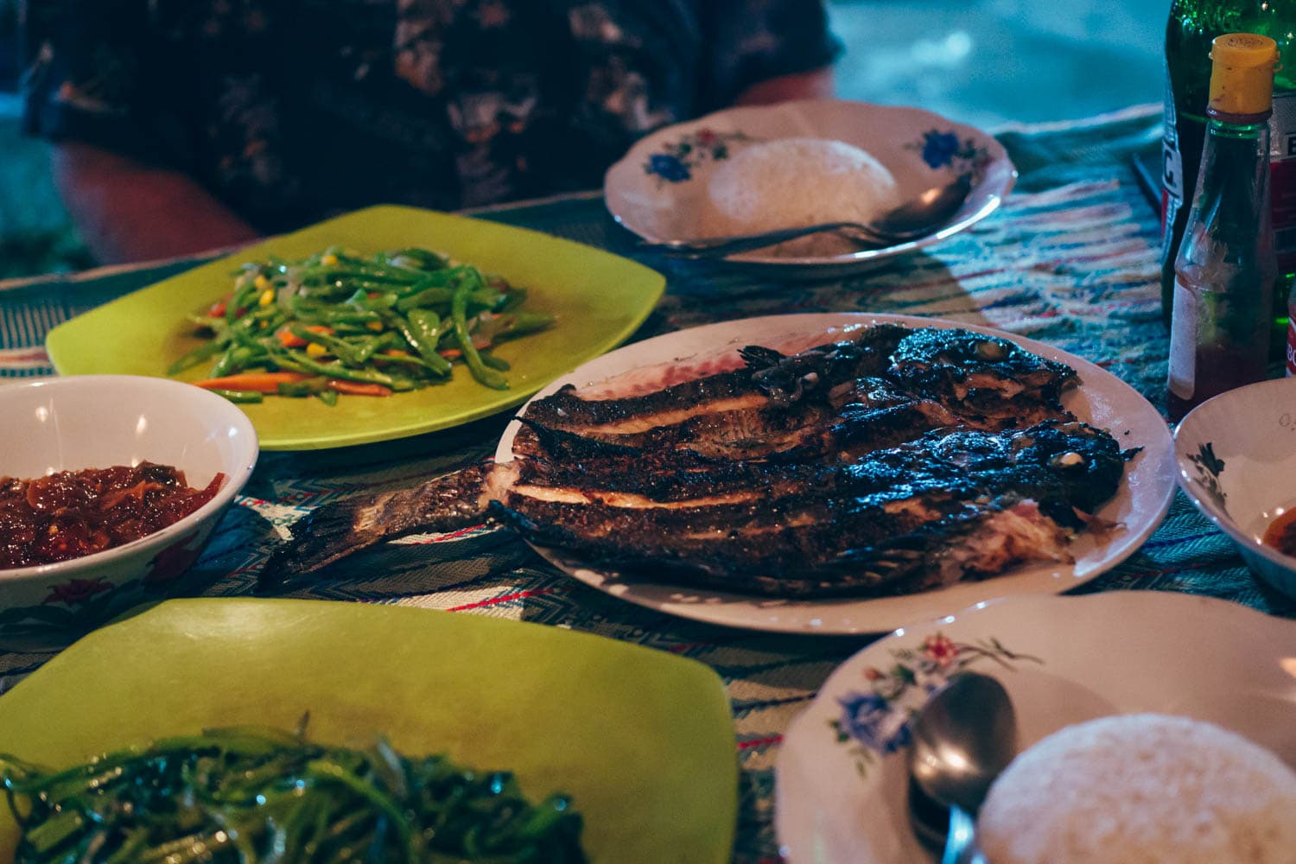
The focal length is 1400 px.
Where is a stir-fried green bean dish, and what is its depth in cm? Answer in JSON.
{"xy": [357, 326], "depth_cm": 71.5}
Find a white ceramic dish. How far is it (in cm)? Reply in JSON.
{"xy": [905, 607], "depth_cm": 50.3}
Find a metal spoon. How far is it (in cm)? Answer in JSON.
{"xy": [870, 233], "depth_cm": 73.2}
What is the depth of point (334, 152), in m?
1.00
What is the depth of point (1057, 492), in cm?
52.9
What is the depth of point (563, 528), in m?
0.54
